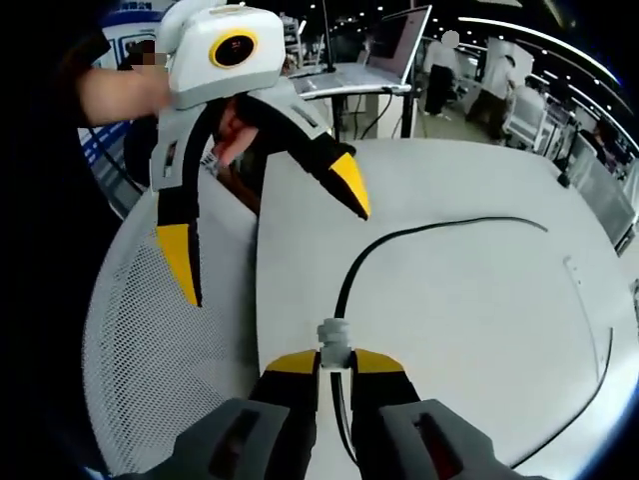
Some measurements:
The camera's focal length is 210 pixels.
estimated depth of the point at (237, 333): 9 inches
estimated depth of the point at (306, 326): 9 inches
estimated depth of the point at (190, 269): 4 inches
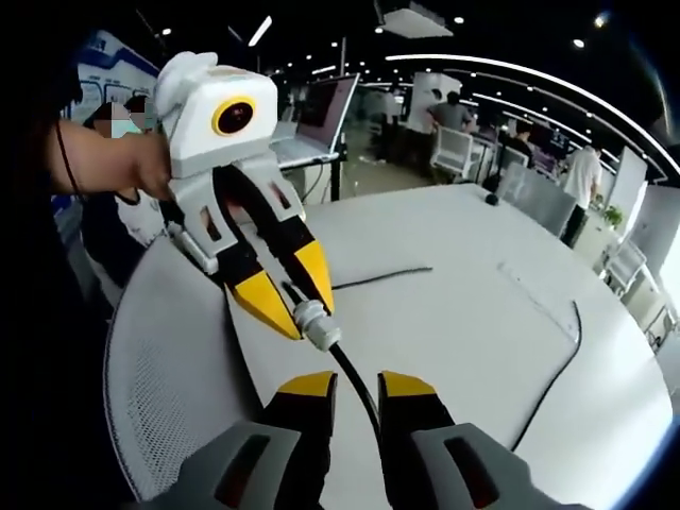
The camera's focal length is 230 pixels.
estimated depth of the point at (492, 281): 18 inches
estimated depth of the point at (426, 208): 27 inches
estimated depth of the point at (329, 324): 5 inches
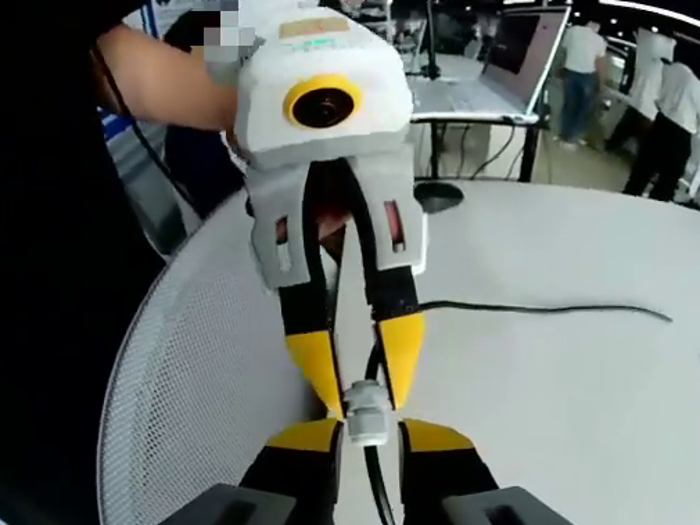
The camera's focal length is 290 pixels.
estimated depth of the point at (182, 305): 9 inches
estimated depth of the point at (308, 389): 12 inches
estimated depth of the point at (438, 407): 10 inches
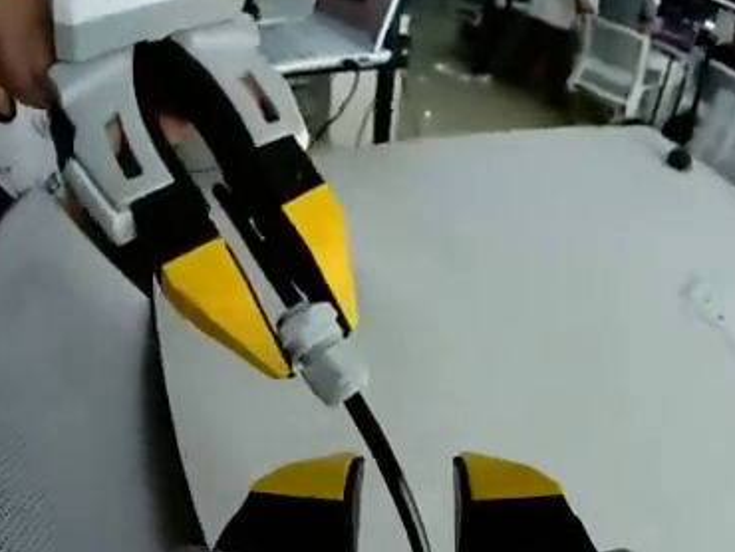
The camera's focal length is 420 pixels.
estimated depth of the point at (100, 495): 8 inches
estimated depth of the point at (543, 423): 12 inches
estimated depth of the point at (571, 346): 14 inches
